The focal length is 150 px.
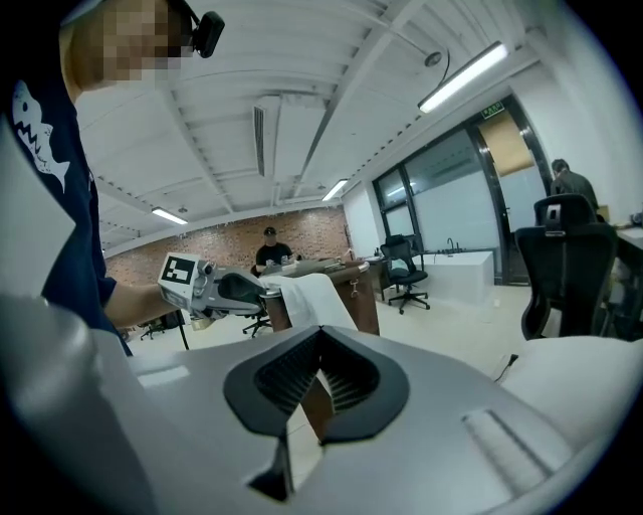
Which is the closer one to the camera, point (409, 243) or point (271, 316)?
point (271, 316)

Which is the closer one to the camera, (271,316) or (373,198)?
(271,316)

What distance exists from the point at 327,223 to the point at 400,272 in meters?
3.062

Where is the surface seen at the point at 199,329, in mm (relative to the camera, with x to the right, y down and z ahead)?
(-2681, 1676, 2545)

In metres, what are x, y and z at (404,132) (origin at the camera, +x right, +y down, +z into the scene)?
(1.471, -2.167, 2.120)

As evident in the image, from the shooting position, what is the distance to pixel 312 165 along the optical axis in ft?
9.268

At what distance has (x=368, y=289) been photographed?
547mm

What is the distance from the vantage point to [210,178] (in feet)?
7.070

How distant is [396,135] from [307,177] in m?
2.054

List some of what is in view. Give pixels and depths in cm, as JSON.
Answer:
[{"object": "cloth", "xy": [314, 300], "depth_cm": 41.8}]

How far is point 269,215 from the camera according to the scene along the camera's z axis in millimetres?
4158

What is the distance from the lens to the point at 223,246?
365.1 centimetres

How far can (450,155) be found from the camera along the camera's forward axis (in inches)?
73.62

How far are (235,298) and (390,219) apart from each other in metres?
3.992

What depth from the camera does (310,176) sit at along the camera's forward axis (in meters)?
3.309

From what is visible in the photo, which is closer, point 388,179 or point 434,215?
point 434,215

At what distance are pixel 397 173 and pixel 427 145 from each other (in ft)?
3.140

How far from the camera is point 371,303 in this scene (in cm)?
55.0
